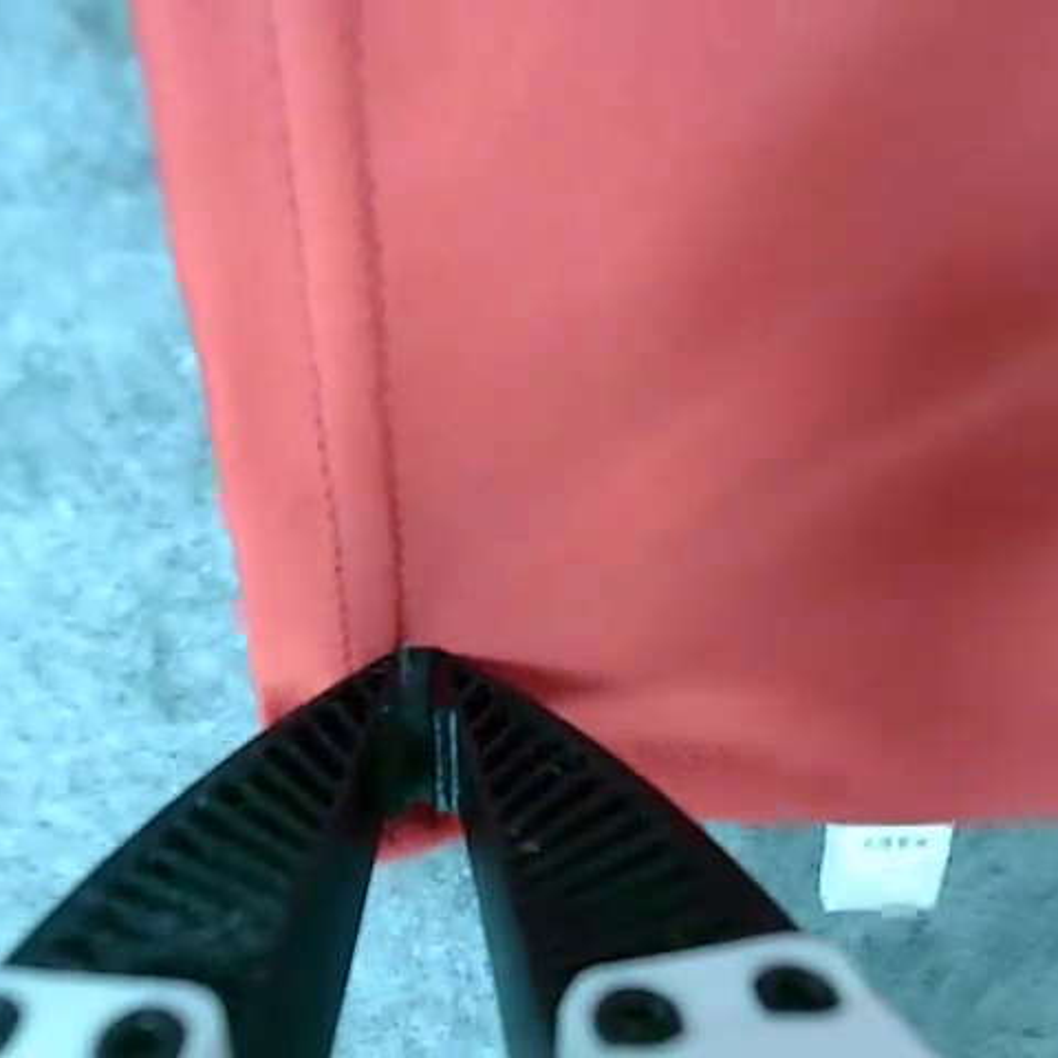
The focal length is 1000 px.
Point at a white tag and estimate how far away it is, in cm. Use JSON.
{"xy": [882, 865], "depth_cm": 14.6}
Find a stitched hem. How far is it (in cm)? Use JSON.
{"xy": [340, 441], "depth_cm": 10.8}
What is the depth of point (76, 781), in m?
0.135
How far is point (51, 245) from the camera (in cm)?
9.7
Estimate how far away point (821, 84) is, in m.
0.090
